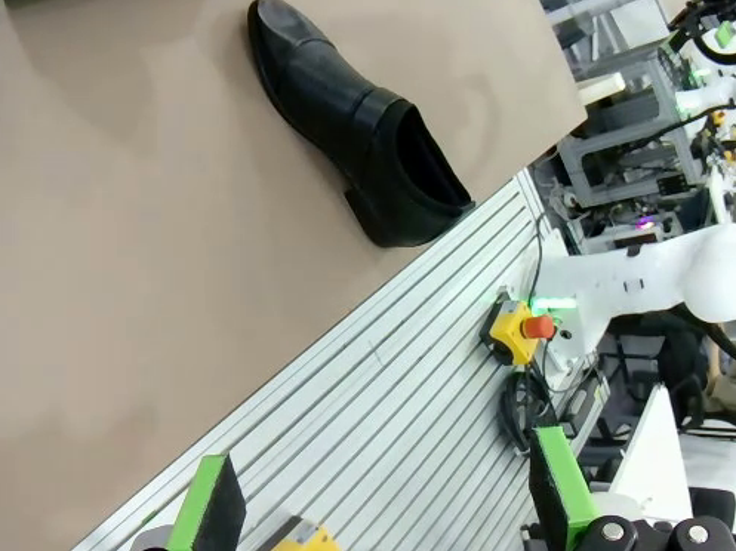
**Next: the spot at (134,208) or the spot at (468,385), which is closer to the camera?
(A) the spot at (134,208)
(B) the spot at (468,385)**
A

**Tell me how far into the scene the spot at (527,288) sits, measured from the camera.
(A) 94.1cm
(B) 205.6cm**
A

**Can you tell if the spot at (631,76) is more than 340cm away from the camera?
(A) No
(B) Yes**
A

